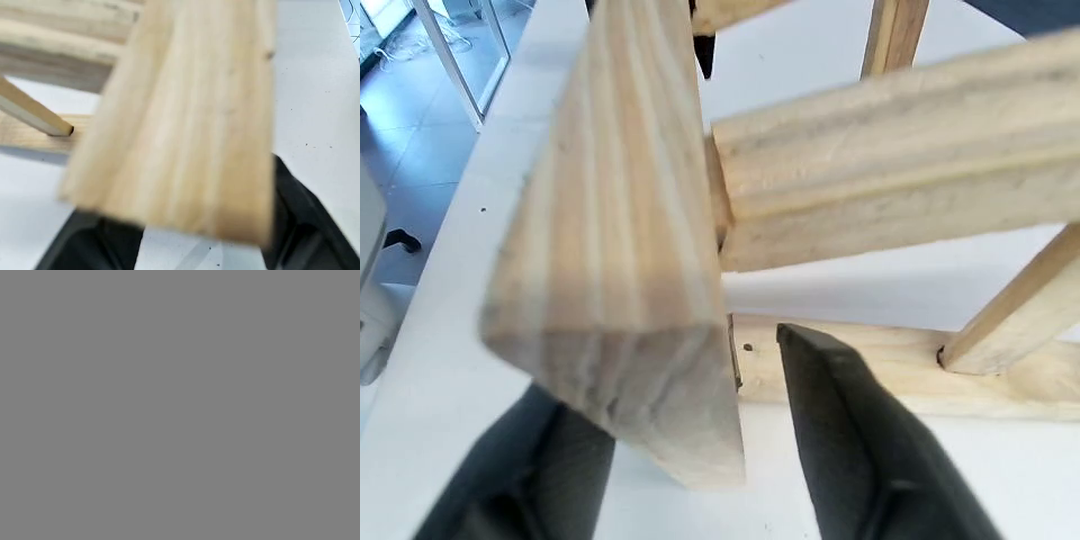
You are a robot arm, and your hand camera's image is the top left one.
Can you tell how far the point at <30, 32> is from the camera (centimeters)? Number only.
5.9
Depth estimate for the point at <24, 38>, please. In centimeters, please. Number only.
5.9
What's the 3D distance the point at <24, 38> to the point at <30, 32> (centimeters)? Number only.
0.3
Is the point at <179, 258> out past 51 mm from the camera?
Yes
